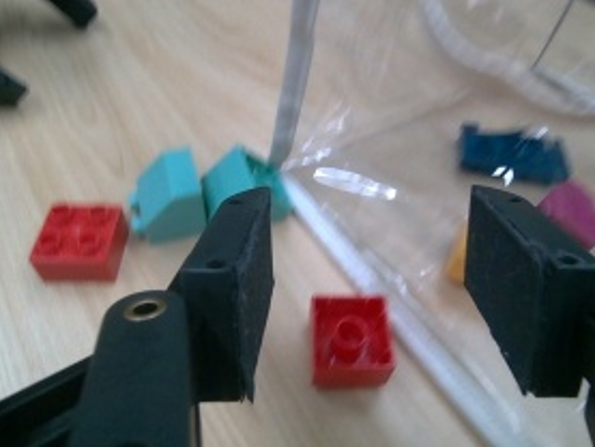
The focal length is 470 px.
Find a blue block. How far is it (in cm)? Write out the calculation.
Pixel: (166, 200)
Edges: (156, 160), (172, 237)
Size in pixels = √((172 − 156)² + (237 − 160)²) = 79 px
True size ≈ 3.9 cm
Distance = focal length × true size ÷ size in pixels = 470 × 3.9 ÷ 79 = 23.2 cm
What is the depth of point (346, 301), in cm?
19.5
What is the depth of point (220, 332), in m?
0.072
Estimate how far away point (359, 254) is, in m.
0.235
